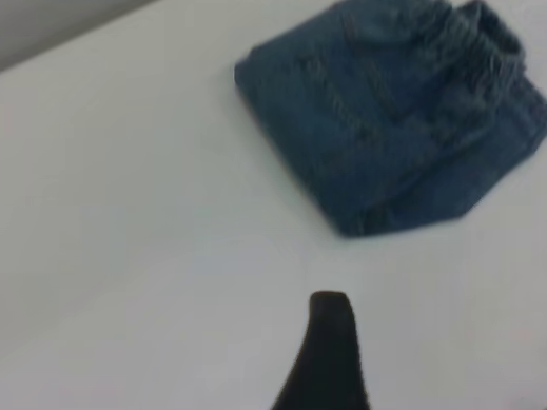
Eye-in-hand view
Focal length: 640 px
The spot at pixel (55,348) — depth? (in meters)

0.579 m.

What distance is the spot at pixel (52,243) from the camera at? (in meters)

0.620 m.

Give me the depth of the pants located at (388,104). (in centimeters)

62.3 cm.

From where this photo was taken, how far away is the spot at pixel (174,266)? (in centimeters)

61.1 cm.

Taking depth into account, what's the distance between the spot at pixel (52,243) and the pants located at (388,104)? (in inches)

13.7 in.

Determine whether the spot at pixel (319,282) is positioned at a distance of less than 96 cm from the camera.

Yes.

